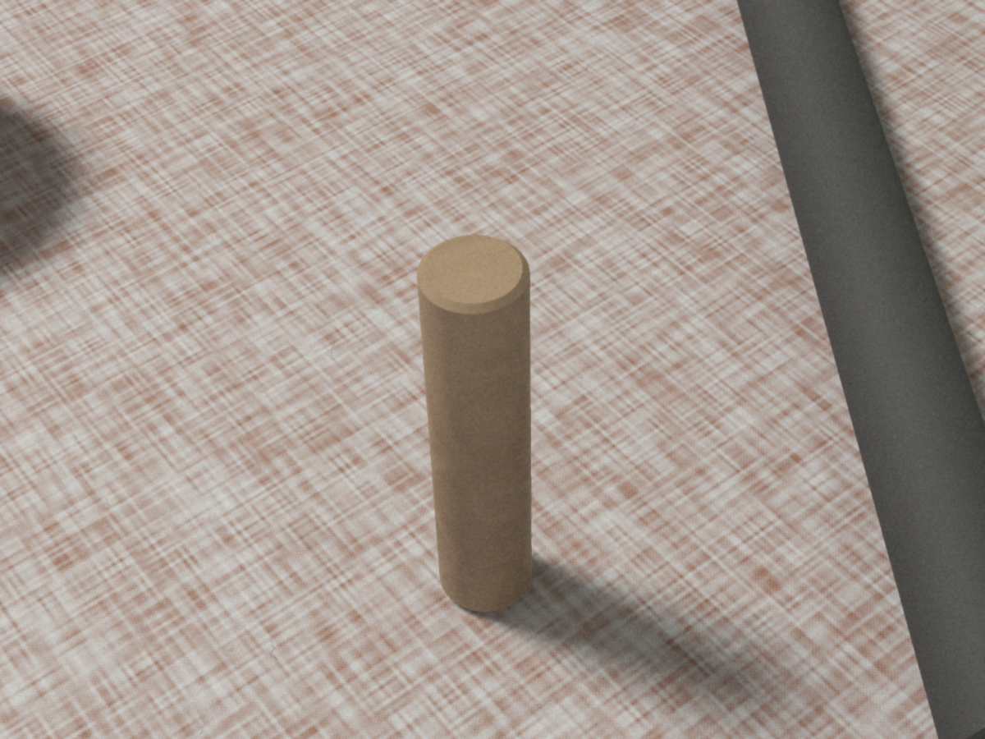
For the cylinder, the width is 0.018 meters.
